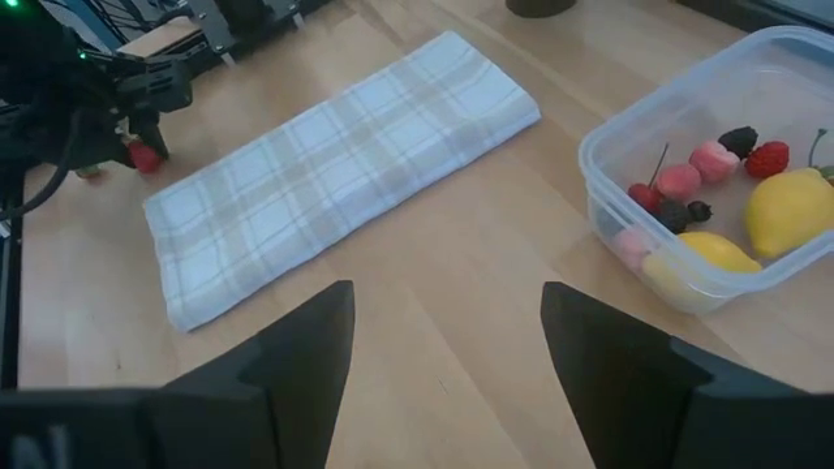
1. Held at the same distance in front of a wrist camera, which would block more of the view, the produce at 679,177 or the cloth at 244,220?
The cloth.
2. If a spotlight crossed the photo starting at the left edge, would it light the produce after or before lighting the centre?
After.
3. Which would be more likely to stick out past the edges of a small coaster if placed on it, the cloth at 244,220 or the produce?
The cloth.
